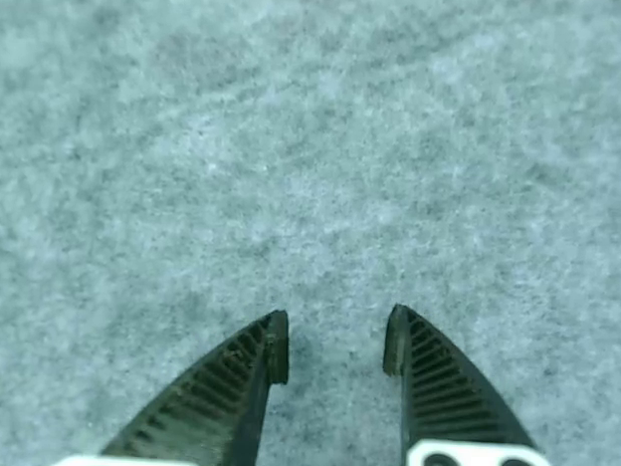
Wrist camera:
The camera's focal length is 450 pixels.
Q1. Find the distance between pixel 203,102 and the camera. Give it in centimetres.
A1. From where the picture was taken, pixel 203,102 is about 13.2 cm away.

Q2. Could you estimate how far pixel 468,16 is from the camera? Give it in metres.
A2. The distance from the camera to pixel 468,16 is 0.124 m.

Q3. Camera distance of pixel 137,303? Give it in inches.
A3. From where the picture was taken, pixel 137,303 is about 5.3 in away.

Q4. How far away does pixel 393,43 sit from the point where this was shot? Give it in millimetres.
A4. The camera sees pixel 393,43 at a depth of 126 mm.

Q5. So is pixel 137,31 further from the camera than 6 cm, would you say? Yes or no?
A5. Yes.

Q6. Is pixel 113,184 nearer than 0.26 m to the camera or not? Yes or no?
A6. Yes.

